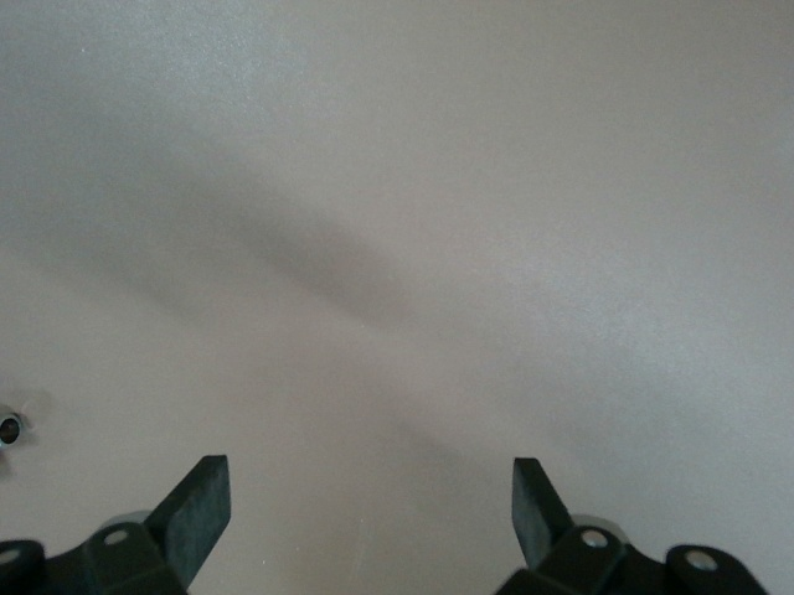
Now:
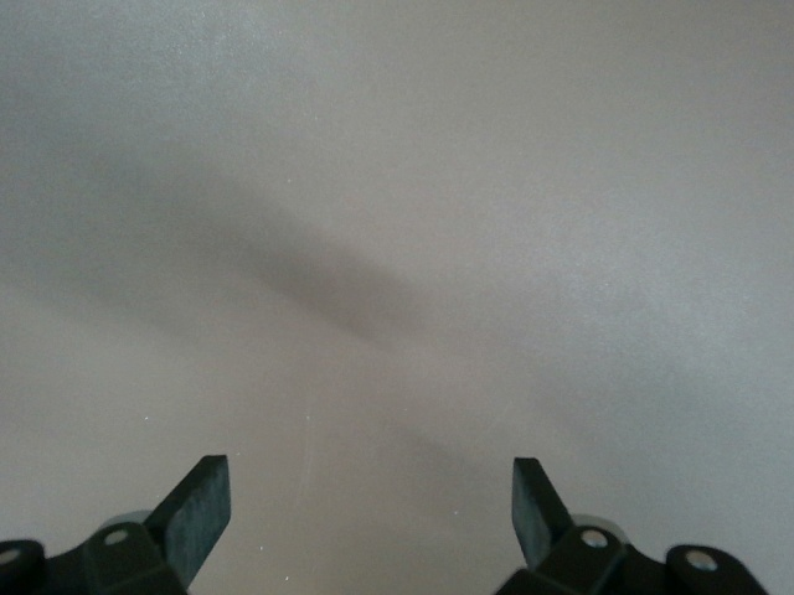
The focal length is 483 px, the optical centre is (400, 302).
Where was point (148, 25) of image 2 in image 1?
[255, 199]
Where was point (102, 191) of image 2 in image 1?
[201, 329]
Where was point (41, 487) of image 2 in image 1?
hidden
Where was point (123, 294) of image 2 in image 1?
[210, 413]
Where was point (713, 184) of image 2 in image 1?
[724, 343]
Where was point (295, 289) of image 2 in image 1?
[361, 416]
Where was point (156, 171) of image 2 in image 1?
[250, 315]
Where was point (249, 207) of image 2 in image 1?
[327, 348]
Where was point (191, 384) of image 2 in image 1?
[262, 490]
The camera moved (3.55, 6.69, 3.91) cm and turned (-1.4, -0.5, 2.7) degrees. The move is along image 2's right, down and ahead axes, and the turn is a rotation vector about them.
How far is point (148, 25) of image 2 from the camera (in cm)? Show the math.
Same point in image 1: (255, 199)
Lens distortion: small
With the camera's turn undone = (255, 199) rotated by (1.4, 0.5, -2.7) degrees = (254, 194)
Shift in y = 194 - 25 = 169 px
Pixels from centre = 194 - 302 = -108 px
Depth = (focal length * move down - pixels from centre * move ahead) / shift = (483 * 6.69 - (-108) * 3.91) / 169 = (3231.27 - (-422.28)) / 169 = 3653.55 / 169 = 21.6 cm
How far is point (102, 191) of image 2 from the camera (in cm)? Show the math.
Same point in image 1: (201, 329)
Lens distortion: small
With the camera's turn undone = (201, 329) rotated by (1.4, 0.5, -2.7) degrees = (207, 326)
Shift in y = 326 - 191 = 135 px
Pixels from centre = 326 - 302 = 24 px
Depth = (focal length * move down - pixels from centre * move ahead) / shift = (483 * 6.69 - 24 * 3.91) / 135 = (3231.27 - 93.84) / 135 = 3137.43 / 135 = 23.2 cm
